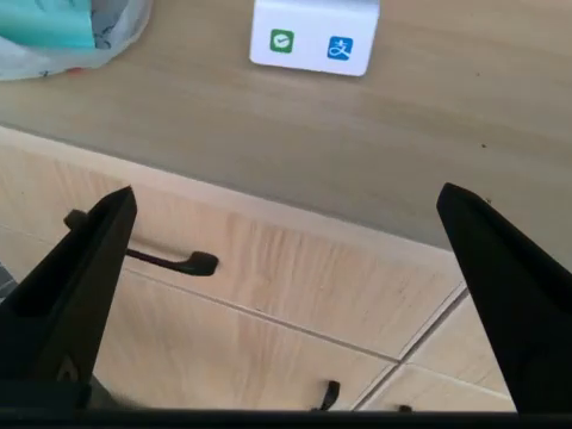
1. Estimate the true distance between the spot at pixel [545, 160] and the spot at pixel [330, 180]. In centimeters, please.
14.0 cm.
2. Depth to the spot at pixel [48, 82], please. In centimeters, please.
23.8 cm.
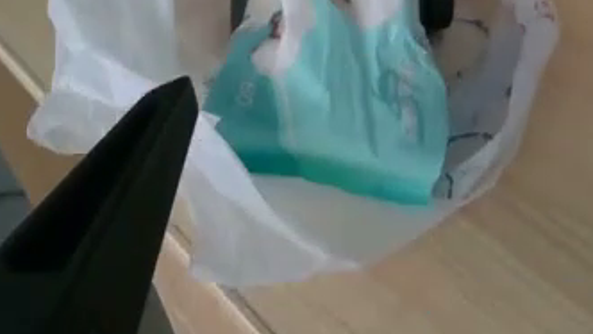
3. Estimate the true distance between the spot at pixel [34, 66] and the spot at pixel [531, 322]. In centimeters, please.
27.4 cm.
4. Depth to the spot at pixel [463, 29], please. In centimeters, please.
33.0 cm.
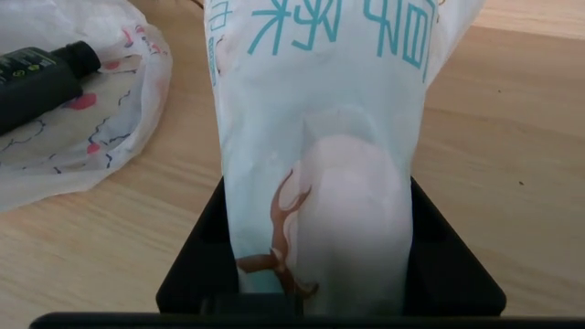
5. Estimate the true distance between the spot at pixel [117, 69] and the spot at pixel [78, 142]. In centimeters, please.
10.5 cm.
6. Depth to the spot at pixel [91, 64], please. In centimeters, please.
28.6 cm.
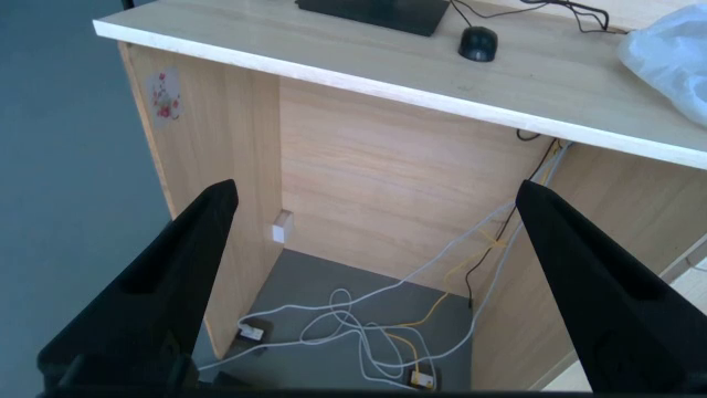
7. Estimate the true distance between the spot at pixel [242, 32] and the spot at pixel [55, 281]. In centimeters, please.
118.9 cm.
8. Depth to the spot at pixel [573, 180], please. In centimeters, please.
78.6 cm.
